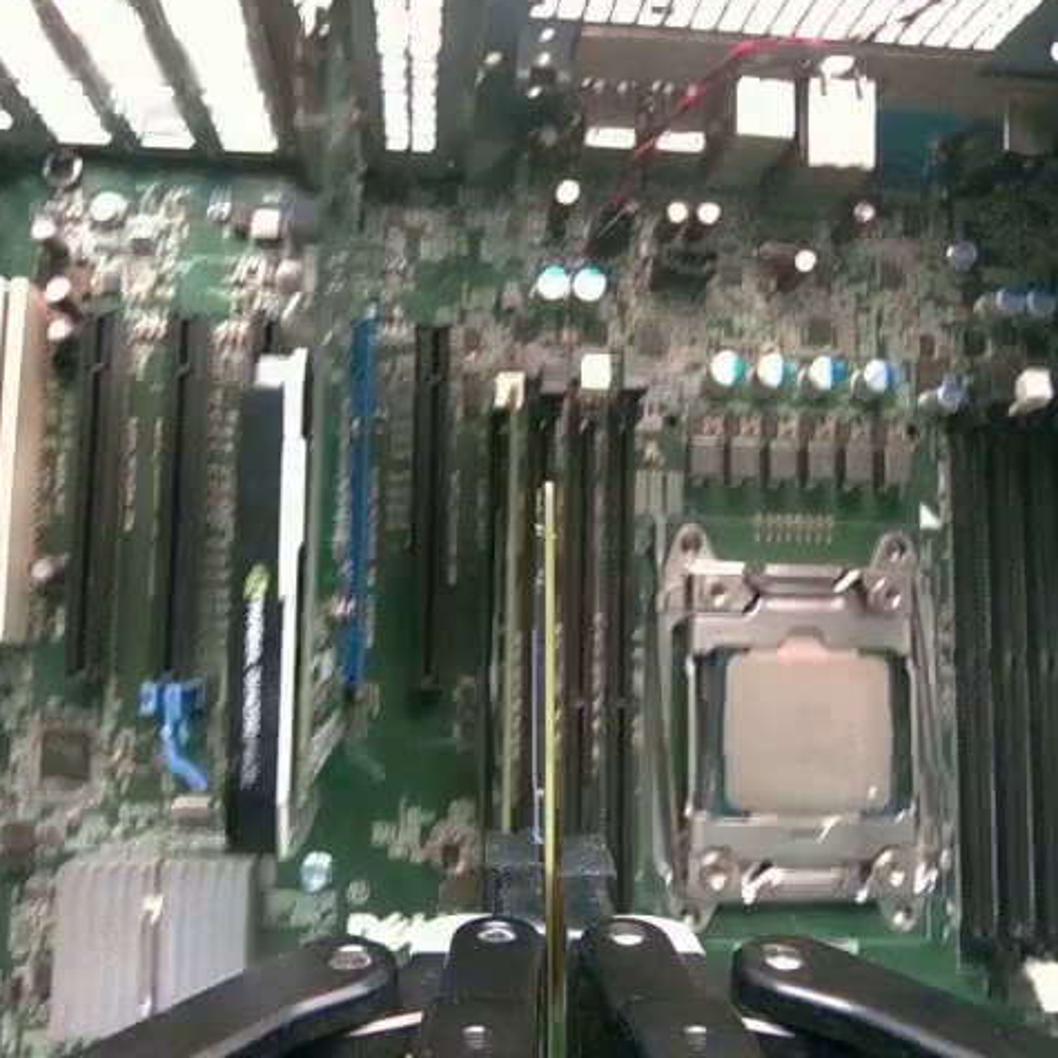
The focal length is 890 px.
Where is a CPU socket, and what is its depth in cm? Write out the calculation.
Pixel: (796, 713)
Opposite edges: (790, 900), (804, 566)
Size in the image = √((804 - 790)² + (900 - 566)²) = 334 px
Real size ≈ 8.4 cm
Depth = focal length · real size / size in the image = 890 · 8.4 / 334 = 22.4 cm
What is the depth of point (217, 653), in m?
0.22
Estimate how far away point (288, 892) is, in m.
0.21
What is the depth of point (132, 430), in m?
0.22
